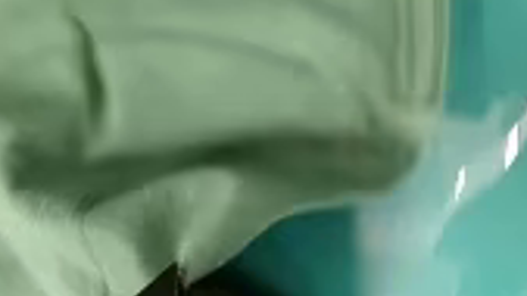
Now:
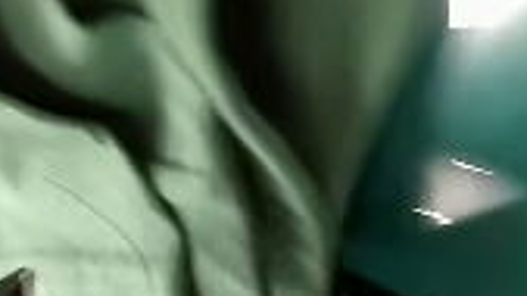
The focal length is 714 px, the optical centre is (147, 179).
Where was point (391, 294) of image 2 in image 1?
on the gripper
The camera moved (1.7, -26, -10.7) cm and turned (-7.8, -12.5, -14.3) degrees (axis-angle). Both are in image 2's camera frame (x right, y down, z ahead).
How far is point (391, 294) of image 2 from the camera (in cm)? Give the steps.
Match in image 1: it moves with the camera, so can't triangulate
Depth by eye ~ 14.6 cm
